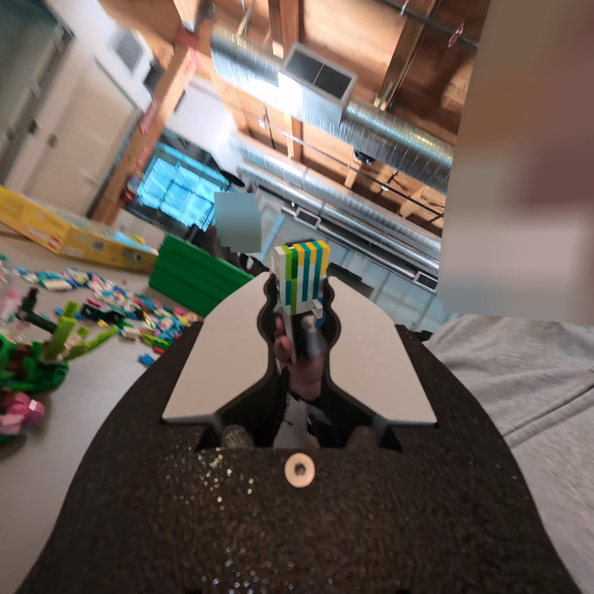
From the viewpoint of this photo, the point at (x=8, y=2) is 298.0 centimeters away.
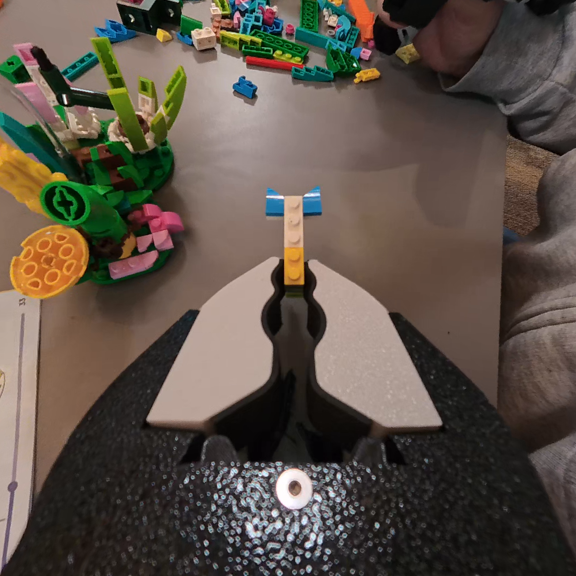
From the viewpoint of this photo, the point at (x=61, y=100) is 13.7 centimeters away.
